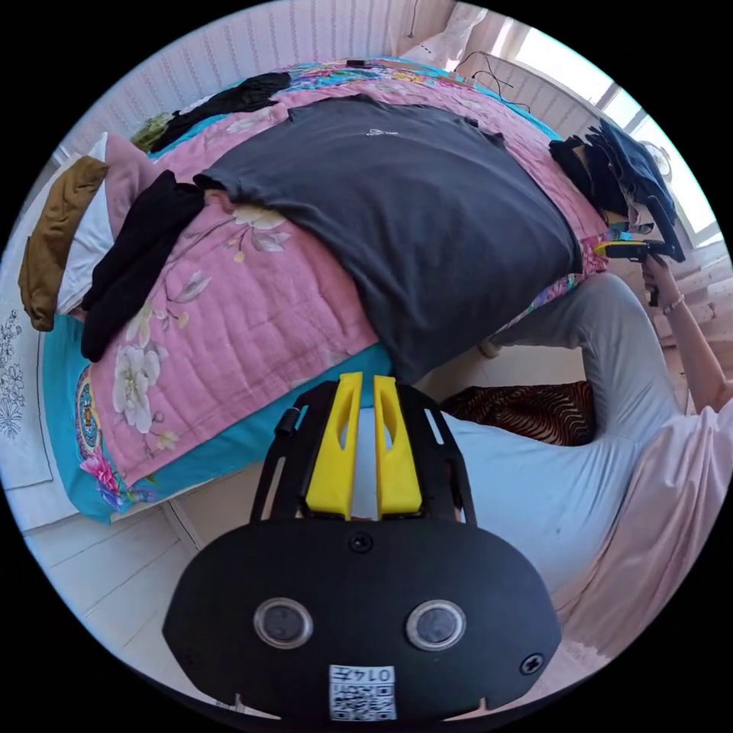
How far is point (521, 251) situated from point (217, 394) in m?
0.44

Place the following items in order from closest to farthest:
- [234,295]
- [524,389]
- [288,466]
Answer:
[288,466] < [234,295] < [524,389]

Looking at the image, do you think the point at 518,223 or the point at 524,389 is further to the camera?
the point at 524,389

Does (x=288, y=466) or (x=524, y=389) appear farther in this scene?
(x=524, y=389)

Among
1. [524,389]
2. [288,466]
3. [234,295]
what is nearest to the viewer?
[288,466]

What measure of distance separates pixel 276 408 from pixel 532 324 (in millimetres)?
645

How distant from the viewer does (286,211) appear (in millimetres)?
206

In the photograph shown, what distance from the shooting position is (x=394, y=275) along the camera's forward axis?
8.57 inches

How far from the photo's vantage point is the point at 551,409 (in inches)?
11.64

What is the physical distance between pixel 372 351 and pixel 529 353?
951 mm

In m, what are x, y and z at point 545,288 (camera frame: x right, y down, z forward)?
(0.316, -0.154, 0.293)

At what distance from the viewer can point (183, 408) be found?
189 millimetres

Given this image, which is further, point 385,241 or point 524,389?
point 524,389

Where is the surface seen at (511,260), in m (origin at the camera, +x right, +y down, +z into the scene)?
(0.198, -0.158, 0.238)

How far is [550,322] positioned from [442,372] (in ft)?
1.40

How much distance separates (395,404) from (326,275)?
174mm

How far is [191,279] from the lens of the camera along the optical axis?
0.636ft

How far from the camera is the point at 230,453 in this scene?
0.23 metres

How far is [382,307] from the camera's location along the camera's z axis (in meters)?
0.22

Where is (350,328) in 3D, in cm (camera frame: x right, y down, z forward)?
(-2.0, -4.6, 21.9)

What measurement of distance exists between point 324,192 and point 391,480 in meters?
0.30

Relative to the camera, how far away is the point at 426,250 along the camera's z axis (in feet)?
0.72

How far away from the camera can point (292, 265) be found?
0.680ft
